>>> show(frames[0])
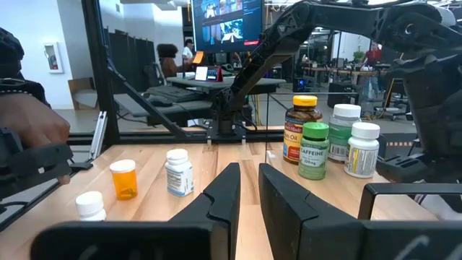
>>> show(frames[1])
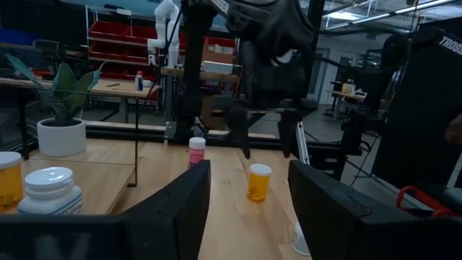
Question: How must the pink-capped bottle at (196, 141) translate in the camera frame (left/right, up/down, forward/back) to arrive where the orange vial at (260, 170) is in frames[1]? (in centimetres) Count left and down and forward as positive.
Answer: -14.3, +5.6, -8.9

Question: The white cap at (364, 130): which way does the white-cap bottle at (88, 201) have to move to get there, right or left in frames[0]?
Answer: right

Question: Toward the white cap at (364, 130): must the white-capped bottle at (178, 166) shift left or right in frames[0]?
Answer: right

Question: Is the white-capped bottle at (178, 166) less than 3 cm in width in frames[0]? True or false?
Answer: False.

